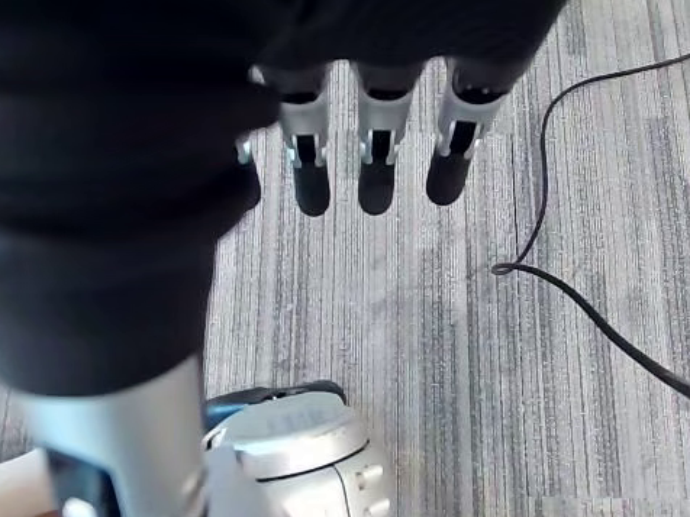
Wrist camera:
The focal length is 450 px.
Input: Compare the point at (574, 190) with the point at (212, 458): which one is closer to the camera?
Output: The point at (212, 458)
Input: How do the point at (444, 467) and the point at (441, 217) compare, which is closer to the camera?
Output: The point at (444, 467)
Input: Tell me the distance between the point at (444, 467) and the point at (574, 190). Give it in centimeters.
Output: 36.3 centimeters
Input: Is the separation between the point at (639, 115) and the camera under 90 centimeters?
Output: Yep
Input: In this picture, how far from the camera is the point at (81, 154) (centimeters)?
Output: 5.7 centimeters
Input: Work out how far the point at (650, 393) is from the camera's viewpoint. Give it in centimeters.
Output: 47.9 centimeters
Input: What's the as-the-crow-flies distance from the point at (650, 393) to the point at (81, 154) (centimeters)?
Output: 58.6 centimeters
